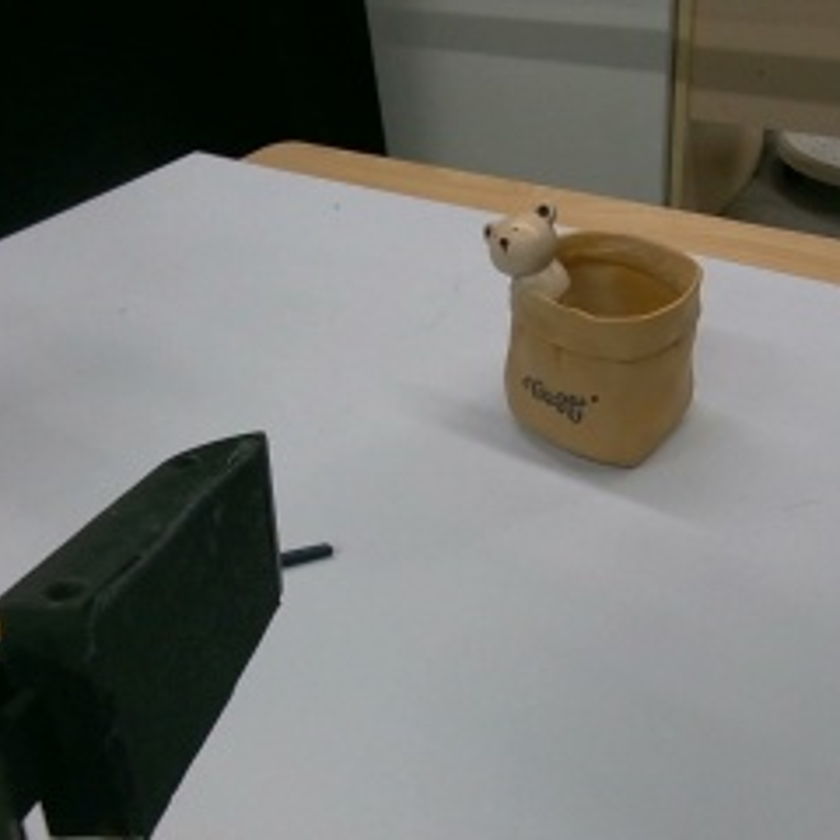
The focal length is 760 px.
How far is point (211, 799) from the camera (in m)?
0.229
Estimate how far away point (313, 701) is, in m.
0.252
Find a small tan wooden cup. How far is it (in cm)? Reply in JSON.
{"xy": [596, 372], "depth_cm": 29.9}
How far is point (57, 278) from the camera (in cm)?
50.8
